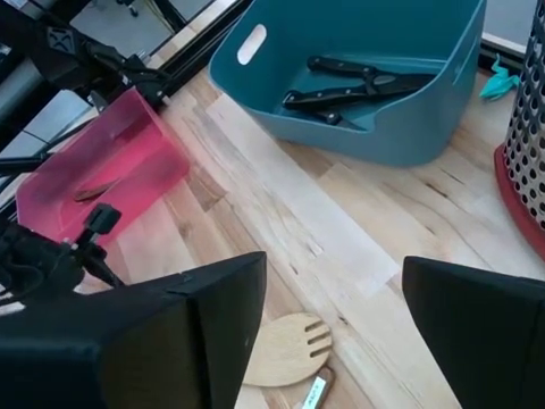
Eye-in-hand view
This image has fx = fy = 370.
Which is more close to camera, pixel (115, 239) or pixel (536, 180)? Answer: Pixel (536, 180)
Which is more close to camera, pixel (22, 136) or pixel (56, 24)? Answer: Pixel (56, 24)
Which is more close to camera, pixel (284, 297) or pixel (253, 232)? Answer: Pixel (284, 297)
